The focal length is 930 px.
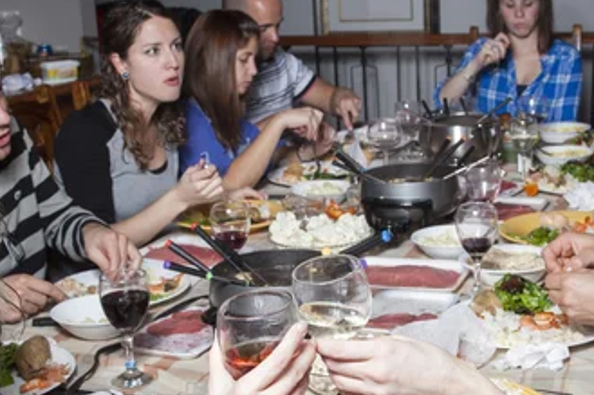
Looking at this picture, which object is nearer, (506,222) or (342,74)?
(506,222)

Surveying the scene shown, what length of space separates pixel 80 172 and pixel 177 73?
0.45 metres

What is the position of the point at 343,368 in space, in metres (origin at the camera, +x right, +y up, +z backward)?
(0.05, -0.19, -1.05)

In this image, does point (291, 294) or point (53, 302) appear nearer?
point (291, 294)

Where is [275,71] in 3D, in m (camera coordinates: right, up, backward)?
(-0.10, 0.58, -4.35)

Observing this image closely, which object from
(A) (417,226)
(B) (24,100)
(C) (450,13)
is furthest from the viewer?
(C) (450,13)

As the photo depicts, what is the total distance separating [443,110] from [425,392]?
9.35 ft

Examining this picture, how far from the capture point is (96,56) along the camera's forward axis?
240 inches

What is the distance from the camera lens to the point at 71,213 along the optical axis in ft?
8.44

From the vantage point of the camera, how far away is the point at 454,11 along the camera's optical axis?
5.88 meters

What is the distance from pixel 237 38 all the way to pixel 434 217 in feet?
4.28

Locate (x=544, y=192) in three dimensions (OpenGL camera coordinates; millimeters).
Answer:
(770, 17, -2890)

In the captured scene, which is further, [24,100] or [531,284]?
[24,100]

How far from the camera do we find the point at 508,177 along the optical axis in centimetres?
306

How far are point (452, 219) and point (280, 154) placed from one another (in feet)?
4.00

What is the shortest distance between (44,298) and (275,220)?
2.32 ft

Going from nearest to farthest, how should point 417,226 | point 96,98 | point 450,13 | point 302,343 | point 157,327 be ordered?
1. point 302,343
2. point 157,327
3. point 417,226
4. point 96,98
5. point 450,13

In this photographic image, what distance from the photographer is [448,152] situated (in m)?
2.59

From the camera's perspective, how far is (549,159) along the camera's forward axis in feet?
10.7

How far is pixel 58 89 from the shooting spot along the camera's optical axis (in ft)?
13.7

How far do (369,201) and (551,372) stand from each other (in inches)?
33.8

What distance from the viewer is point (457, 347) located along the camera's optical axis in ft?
5.23

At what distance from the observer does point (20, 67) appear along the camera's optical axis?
5.69 m
